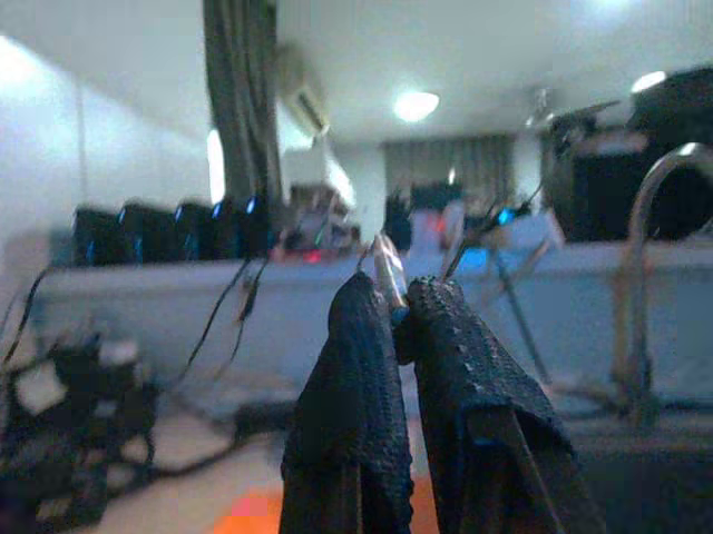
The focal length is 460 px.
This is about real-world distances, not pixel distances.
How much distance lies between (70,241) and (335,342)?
3.017ft

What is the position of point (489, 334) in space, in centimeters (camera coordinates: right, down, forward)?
(2.2, 1.1, 7.8)

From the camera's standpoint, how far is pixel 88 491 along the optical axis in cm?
44.0

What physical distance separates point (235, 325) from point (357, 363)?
2.114 ft

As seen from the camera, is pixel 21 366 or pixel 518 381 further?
pixel 21 366

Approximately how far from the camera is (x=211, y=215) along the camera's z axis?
0.771 m

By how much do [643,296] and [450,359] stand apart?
61.1 centimetres

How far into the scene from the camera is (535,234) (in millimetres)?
588

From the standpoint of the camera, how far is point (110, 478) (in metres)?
0.499

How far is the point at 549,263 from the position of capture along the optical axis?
60.9 cm

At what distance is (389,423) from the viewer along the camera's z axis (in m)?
0.062

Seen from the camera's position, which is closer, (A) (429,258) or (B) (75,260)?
(A) (429,258)

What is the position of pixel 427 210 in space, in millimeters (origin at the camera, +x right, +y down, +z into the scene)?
(102, -88, 689)

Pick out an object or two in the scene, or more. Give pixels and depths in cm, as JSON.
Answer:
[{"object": "thin silvery utensil", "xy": [390, 272], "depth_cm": 12.0}]

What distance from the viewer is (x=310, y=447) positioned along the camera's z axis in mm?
62

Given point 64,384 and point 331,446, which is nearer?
point 331,446

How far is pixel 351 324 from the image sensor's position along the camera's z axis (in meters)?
0.078

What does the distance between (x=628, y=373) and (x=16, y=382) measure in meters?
0.777
